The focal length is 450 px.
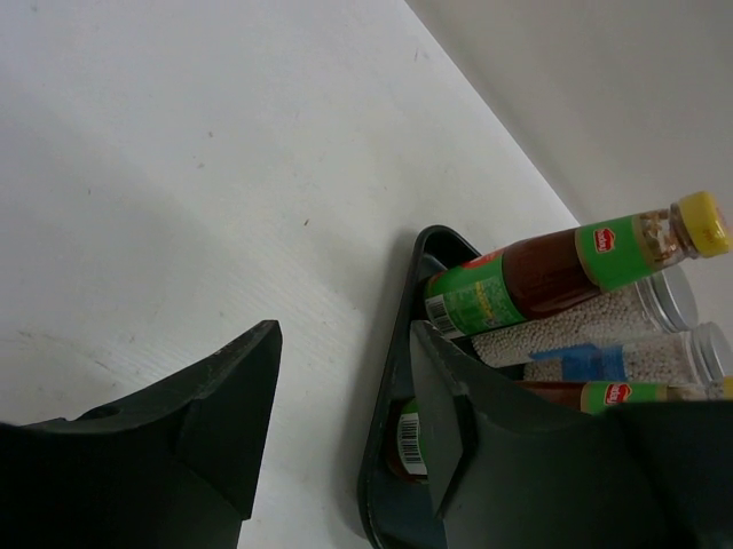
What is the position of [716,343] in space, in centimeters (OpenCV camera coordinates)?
(25.5, 4.5, 31.4)

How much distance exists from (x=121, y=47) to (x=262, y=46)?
105mm

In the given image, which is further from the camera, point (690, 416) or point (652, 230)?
point (652, 230)

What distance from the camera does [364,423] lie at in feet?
0.91

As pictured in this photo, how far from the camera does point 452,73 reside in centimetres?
51.4

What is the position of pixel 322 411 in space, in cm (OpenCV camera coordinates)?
(-2.1, 7.6, 26.0)

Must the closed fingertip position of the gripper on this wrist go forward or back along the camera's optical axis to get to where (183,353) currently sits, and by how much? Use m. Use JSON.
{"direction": "forward", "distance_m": 0.069}

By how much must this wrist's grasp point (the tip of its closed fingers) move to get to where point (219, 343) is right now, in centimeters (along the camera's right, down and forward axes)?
(-6.7, 1.6, 8.3)

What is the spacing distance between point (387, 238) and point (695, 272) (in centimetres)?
59.1

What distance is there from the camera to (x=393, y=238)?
35.2 cm

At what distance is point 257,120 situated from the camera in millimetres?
296

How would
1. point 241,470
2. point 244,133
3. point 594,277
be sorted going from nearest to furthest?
point 241,470 < point 594,277 < point 244,133

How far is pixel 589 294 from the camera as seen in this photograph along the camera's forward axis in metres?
0.26

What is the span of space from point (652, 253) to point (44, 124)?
30.8cm

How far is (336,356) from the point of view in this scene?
0.28 meters

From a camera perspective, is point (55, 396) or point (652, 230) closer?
point (55, 396)

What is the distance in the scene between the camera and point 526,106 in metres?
0.57

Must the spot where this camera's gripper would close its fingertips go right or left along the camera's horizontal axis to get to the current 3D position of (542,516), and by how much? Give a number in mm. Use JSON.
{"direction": "right", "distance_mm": 27}

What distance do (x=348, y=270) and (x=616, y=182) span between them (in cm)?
48.6

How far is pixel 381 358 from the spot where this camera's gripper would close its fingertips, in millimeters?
160

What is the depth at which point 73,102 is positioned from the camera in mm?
220

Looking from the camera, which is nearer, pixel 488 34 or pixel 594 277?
pixel 594 277

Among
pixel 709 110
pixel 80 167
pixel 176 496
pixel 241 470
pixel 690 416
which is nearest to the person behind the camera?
pixel 690 416

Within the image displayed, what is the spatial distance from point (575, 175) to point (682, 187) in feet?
0.43

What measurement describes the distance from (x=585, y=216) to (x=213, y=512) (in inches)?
27.12

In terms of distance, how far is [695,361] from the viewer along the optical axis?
31.1 cm

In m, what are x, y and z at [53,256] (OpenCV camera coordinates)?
(-0.134, -0.011, 0.194)
